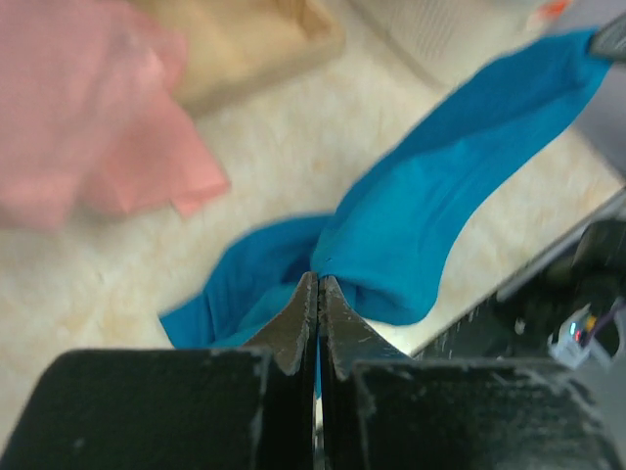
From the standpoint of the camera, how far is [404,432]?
0.031 m

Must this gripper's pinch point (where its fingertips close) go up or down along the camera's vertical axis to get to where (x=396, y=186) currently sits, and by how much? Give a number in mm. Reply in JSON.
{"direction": "up", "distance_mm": 50}

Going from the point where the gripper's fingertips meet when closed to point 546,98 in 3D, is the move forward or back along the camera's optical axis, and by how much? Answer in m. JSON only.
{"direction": "forward", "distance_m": 0.072}

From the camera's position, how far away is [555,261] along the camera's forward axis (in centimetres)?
52.3

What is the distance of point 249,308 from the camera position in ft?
1.387

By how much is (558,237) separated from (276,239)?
419mm

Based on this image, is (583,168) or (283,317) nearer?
(283,317)

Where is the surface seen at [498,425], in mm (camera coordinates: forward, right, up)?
(31, 15, -16)

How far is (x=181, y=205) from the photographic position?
48.2 cm

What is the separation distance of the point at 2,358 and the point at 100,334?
0.310 feet

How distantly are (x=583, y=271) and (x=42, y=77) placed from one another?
0.512 m

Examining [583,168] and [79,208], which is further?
[583,168]

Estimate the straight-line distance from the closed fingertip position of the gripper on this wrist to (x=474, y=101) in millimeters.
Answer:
178

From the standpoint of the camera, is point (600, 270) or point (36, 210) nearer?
point (36, 210)

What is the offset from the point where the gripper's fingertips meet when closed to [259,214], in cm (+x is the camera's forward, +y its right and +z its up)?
(35.0, -7.7, 4.6)

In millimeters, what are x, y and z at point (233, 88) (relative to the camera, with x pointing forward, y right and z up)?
(522, -116, 201)

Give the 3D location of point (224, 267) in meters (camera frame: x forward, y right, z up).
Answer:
(0.438, -0.107, -0.037)

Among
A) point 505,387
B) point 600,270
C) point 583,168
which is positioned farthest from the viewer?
point 583,168

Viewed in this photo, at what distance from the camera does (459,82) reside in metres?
0.606

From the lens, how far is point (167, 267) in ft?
1.497

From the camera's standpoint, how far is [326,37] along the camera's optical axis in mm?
561

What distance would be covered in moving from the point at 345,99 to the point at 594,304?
42.9 cm

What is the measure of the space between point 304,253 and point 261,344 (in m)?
0.380

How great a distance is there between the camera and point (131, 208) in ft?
1.504

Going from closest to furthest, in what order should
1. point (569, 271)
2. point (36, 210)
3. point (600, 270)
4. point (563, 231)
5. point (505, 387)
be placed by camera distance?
point (505, 387)
point (36, 210)
point (600, 270)
point (569, 271)
point (563, 231)

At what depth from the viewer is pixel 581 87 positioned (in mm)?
211

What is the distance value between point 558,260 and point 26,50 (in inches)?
23.57
